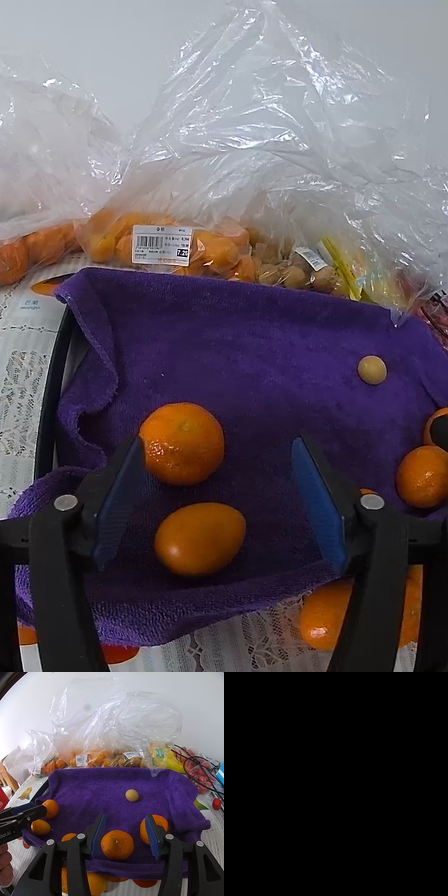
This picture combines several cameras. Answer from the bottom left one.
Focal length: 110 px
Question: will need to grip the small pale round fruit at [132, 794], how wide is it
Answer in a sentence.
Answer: Measured across, the small pale round fruit at [132, 794] comes to 26 millimeters.

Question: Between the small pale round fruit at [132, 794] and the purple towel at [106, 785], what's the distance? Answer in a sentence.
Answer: A string stretched from the small pale round fruit at [132, 794] to the purple towel at [106, 785] would measure 80 millimeters.

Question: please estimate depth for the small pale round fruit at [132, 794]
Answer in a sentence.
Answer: The small pale round fruit at [132, 794] lies at roughly 197 millimeters from the camera.

